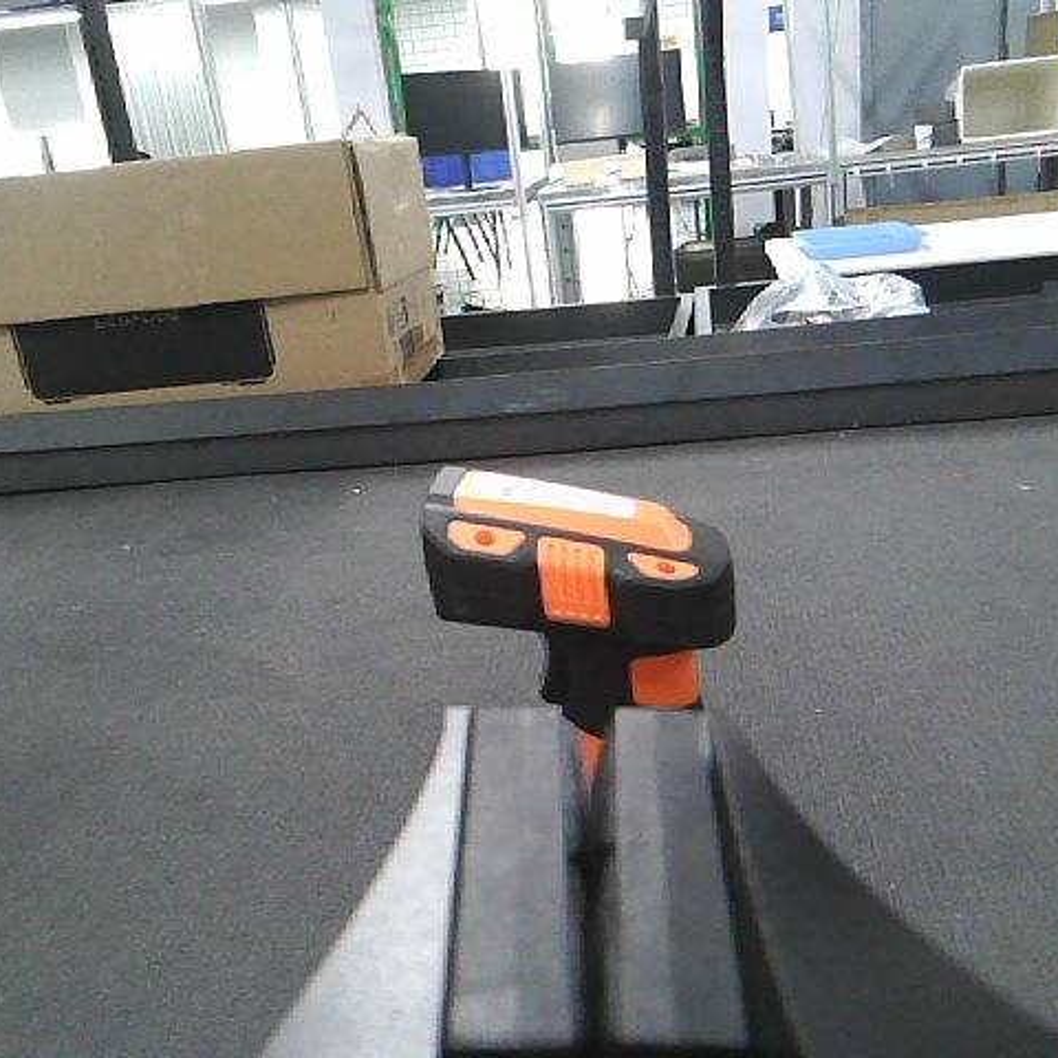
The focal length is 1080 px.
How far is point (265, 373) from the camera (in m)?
1.06
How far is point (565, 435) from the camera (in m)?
1.01
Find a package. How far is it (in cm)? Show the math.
Position in the image: (270, 270)
Endpoints: (147, 161), (169, 400)
Size in pixels = sqrt((169 - 147)^2 + (400 - 161)^2) = 240 px
Physical size: about 22.6 cm
Distance = focal length * physical size / size in pixels = 1080 * 22.6 / 240 = 101.7 cm
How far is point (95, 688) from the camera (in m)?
0.67
